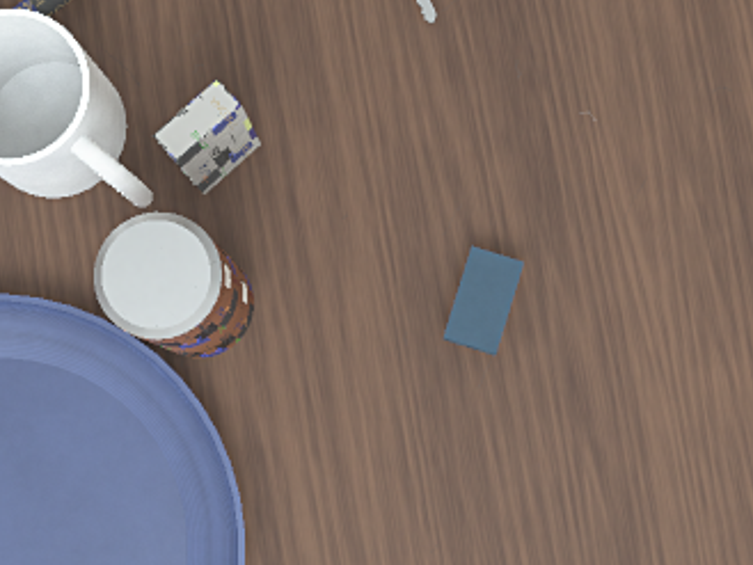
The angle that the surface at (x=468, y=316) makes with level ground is 0°.
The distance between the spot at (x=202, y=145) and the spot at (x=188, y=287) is 8.8 cm.
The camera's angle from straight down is 6°.
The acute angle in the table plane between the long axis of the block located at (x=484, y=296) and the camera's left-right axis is 73°.
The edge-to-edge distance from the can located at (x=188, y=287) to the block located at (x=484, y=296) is 9.4 cm.
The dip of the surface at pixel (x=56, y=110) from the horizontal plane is 0°.
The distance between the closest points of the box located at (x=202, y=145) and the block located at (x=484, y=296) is 11.8 cm.
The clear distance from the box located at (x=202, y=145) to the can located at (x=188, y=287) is 2.9 cm.
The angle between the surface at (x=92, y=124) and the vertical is 1°.
